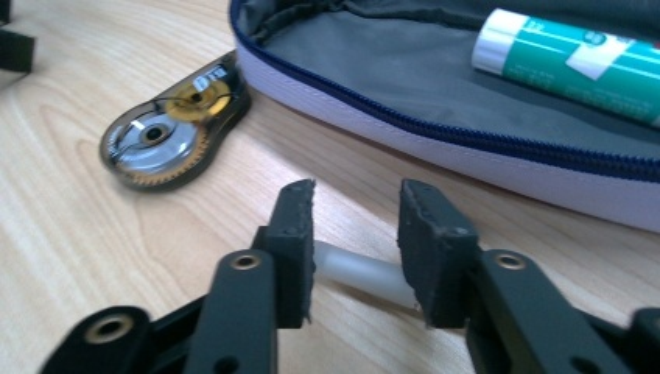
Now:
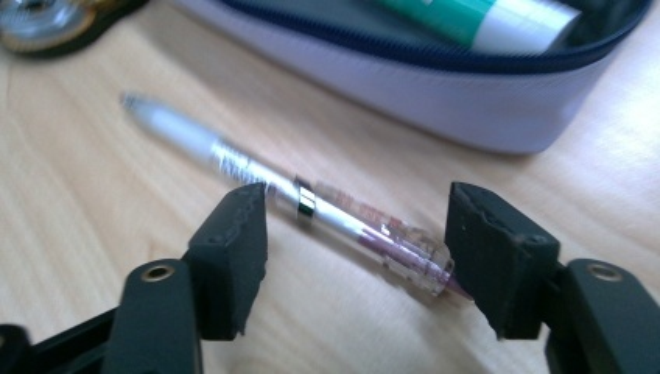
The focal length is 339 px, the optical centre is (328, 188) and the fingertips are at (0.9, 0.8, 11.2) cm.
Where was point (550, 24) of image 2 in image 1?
out of view
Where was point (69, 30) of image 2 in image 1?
[191, 155]
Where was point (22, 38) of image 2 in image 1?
[147, 173]
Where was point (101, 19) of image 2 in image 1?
[217, 135]
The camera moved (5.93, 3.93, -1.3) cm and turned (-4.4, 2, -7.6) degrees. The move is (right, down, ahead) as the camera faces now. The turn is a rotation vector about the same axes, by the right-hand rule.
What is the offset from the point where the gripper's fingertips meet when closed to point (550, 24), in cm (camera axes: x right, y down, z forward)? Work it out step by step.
Same point in image 1: out of view, so can't triangulate
Depth by eye: about 11.9 cm
Right of the camera = (x - centre x) * depth / focal length = (550 - 328) * 11.9 / 339 = 7.8 cm
Down from the camera = (y - centre y) * depth / focal length = (24 - 188) * 11.9 / 339 = -5.8 cm
Offset = (right, down, depth) - fingertips = (7.8, -5.8, 11.9) - (0.9, 0.8, 11.2) = (6.9, -6.6, 0.7) cm
Would the fingertips close on that exact spot? no
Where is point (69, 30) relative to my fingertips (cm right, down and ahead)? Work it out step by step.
Same point in image 1: (191, 155)
Lens distortion: small
With the camera's turn undone = (191, 155) rotated by (4.4, -2, 7.6) degrees = (183, 109)
Shift in x = 183 - 69 = 114 px
Pixels from centre = 183 - 328 = -145 px
Depth = (focal length * move right - pixels from centre * move ahead) / shift = (339 * 5.93 - (-145) * (-1.3)) / 114 = (2010.27 - 188.5) / 114 = 1821.77 / 114 = 16.0 cm
Right of the camera: about -12.4 cm
Down from the camera: about -7.5 cm
Offset = (right, down, depth) - fingertips = (-12.4, -7.5, 16.0) - (0.9, 0.8, 11.2) = (-13.3, -8.3, 4.8) cm
Would the fingertips close on that exact spot? no
